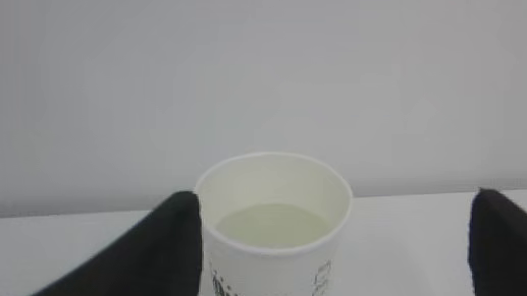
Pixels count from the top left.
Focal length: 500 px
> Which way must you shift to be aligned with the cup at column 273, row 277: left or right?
left
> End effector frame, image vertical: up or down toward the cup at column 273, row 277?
down
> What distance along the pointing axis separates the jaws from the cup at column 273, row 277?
88 mm
